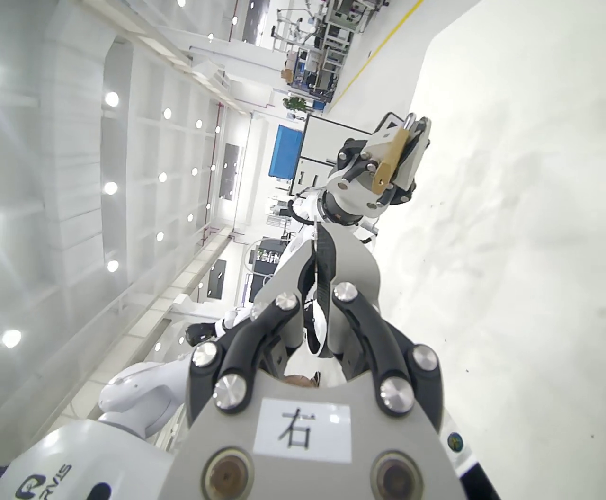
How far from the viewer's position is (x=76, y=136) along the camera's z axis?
2.61m

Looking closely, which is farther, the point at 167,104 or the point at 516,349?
the point at 167,104

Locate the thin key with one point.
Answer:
[316,238]

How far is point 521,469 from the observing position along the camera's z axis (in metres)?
0.18

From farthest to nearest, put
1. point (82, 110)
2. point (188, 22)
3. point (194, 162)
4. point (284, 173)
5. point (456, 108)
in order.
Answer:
point (194, 162) → point (188, 22) → point (82, 110) → point (284, 173) → point (456, 108)

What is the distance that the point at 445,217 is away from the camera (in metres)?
0.36

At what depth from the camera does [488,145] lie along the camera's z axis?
0.973 ft

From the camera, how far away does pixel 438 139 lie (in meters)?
0.41

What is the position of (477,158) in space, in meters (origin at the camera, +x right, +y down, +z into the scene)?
(0.236, -0.111, 0.312)

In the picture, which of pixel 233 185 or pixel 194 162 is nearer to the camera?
pixel 194 162

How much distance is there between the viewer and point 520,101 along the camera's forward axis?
0.26 metres

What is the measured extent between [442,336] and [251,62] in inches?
224.67

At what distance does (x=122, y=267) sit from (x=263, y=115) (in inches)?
189.33

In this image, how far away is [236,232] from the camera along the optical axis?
627.7 centimetres

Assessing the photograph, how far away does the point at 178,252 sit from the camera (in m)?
5.27

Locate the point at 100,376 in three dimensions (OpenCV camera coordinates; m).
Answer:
(-3.113, 2.054, 3.055)

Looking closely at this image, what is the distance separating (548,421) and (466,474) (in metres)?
0.13

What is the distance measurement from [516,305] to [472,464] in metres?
0.19
